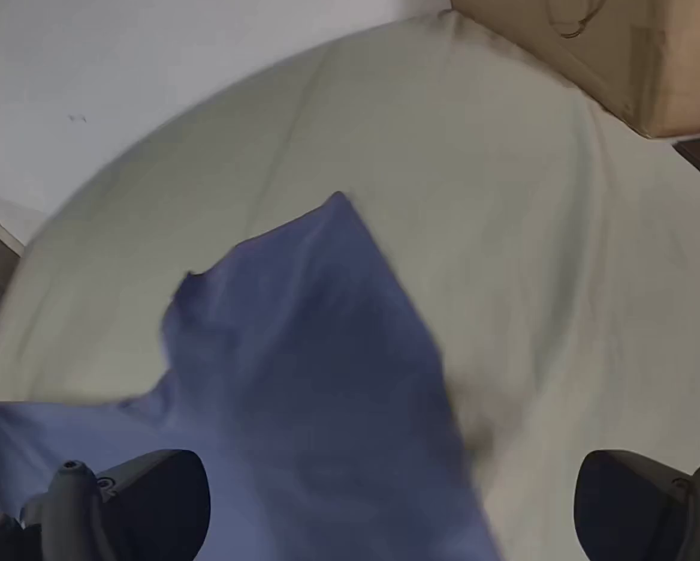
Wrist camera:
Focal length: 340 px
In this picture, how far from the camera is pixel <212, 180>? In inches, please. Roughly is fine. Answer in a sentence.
Pixel <212, 180> has a depth from the camera of 15 inches.
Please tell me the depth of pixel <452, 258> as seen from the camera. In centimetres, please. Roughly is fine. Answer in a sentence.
Looking through the camera, pixel <452, 258> is about 21 centimetres away.
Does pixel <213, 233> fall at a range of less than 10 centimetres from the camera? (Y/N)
N
